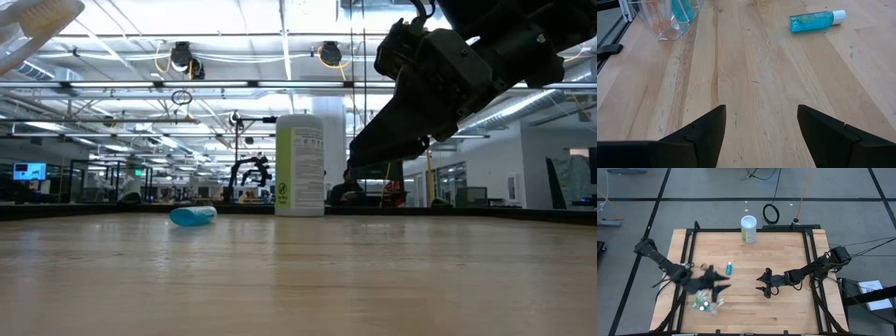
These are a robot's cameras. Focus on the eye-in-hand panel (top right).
Q: Relative to the fingertips, is the cup near (666, 21) or the white cap near (839, 17) nearer? Reply in plain English.
A: closer: the white cap
